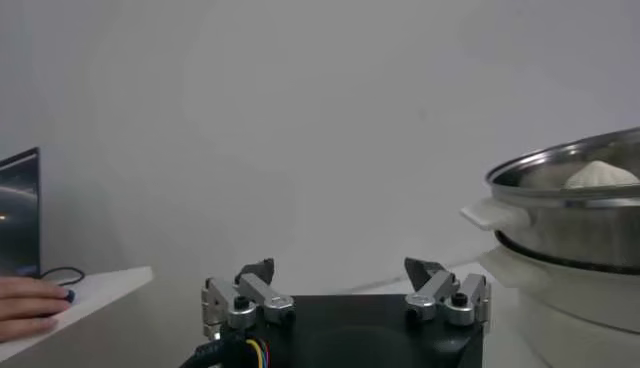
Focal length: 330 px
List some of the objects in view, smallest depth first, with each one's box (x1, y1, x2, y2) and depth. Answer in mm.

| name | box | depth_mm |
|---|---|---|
| white electric steamer pot | [461, 128, 640, 368] | 287 |
| white steamed bun | [564, 161, 640, 189] | 399 |
| black computer monitor | [0, 148, 40, 277] | 617 |

